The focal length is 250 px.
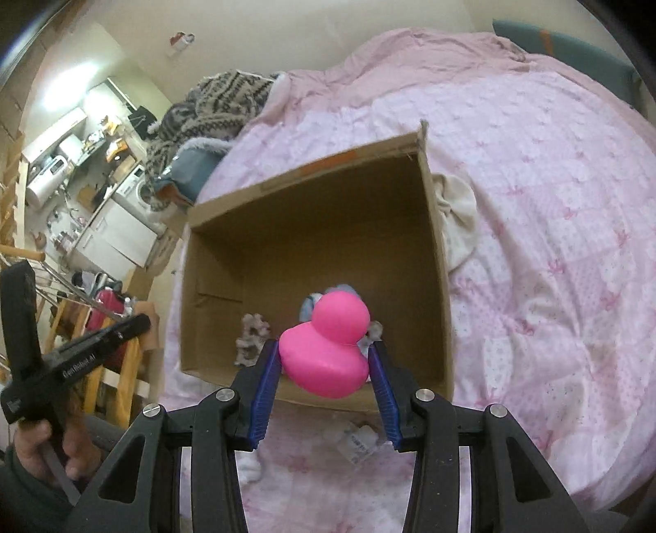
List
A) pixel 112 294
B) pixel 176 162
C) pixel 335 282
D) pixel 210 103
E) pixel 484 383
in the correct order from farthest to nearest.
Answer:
pixel 112 294 > pixel 210 103 > pixel 176 162 > pixel 335 282 > pixel 484 383

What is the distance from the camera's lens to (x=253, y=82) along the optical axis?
0.76m

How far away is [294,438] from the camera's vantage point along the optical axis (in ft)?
0.78

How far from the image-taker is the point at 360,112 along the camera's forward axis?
26.00 inches

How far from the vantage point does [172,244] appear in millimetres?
2120

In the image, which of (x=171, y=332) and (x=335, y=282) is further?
(x=171, y=332)

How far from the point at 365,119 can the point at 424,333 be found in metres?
0.62

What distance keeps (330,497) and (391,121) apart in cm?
67.1

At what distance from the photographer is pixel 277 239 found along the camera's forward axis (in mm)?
334

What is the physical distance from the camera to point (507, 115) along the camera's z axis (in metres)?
0.34

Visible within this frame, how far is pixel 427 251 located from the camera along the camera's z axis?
24.1cm

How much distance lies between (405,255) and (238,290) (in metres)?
0.23

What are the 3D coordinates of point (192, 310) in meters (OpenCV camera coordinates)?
(-0.165, 0.032, 0.279)

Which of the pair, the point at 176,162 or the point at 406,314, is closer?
the point at 406,314

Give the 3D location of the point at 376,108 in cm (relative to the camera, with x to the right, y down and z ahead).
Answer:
(15.0, -52.5, 60.7)

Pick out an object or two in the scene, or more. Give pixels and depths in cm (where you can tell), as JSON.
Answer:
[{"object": "cream cloth", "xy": [457, 217], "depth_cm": 26.7}, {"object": "clear plastic packet", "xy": [356, 444]}, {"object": "pink rubber duck", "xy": [328, 348], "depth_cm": 10.5}, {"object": "open cardboard box", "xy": [438, 255], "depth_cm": 14.6}, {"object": "grey scrunchie", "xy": [252, 338], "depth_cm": 31.9}]

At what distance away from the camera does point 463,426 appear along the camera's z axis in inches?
2.46

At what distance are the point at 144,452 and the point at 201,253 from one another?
0.29m
